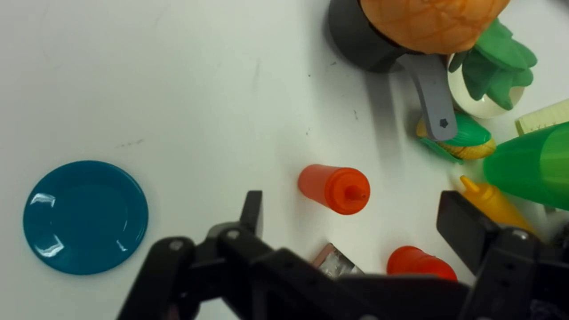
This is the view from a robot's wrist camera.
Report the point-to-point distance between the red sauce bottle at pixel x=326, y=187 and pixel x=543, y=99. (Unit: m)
0.297
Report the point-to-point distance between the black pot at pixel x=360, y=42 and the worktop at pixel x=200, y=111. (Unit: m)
0.161
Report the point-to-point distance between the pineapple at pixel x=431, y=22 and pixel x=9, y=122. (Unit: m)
0.348
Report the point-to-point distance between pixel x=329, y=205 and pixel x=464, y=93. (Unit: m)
0.172
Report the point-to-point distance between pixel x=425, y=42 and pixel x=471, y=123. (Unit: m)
0.119
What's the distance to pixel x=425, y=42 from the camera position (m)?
0.232
